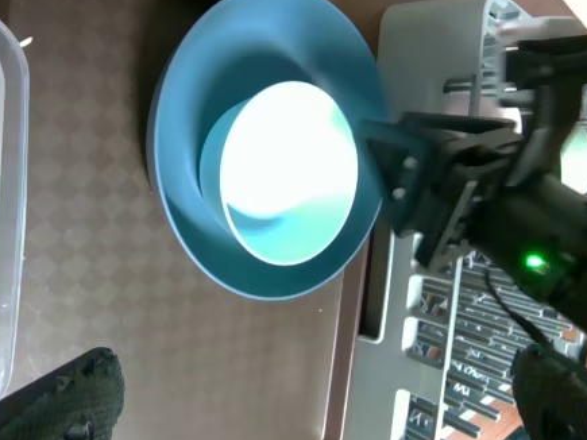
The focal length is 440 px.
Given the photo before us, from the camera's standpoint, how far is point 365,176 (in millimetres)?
353

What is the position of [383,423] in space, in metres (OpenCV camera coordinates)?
(0.086, 0.193, 0.415)

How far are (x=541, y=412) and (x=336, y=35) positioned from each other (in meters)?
0.294

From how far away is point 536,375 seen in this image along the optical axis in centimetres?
7.8

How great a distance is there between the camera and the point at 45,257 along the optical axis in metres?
0.245

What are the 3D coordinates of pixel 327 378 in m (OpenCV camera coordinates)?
(0.033, 0.152, 0.422)

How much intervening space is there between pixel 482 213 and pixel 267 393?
0.241 meters

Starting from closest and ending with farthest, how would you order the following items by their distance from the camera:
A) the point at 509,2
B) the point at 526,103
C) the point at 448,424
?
the point at 526,103 → the point at 509,2 → the point at 448,424

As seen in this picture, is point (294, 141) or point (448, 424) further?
point (448, 424)

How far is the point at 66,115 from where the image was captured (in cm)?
24.2

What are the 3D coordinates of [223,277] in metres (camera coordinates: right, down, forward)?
(-0.043, 0.036, 0.275)

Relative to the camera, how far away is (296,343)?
1.269 feet

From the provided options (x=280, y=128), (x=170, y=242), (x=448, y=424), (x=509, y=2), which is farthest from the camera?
(x=448, y=424)

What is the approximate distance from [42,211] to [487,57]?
0.343 metres

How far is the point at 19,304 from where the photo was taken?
239 mm

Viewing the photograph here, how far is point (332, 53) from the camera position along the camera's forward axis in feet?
1.078

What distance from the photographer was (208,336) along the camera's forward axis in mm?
324

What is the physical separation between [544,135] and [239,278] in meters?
0.195

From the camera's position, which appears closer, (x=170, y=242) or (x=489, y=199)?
(x=489, y=199)

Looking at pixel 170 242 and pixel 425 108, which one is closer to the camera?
pixel 170 242

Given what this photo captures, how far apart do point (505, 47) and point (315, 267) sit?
0.638 feet

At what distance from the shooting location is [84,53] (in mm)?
243

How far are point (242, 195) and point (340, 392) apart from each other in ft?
0.757
